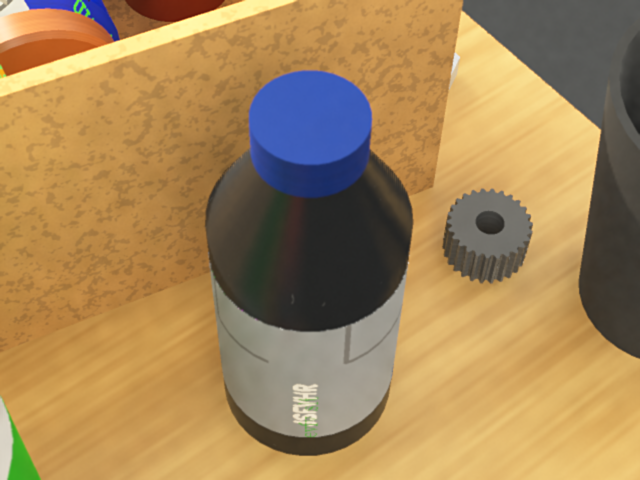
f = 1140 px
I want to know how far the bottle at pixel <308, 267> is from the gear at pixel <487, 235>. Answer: Roughly 13.1 centimetres in a straight line.
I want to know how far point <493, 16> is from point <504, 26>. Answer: Roughly 2.5 centimetres in a straight line.
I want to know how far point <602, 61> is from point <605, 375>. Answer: Roughly 131.5 centimetres in a straight line.
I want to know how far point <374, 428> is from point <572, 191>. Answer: Roughly 12.7 centimetres in a straight line.
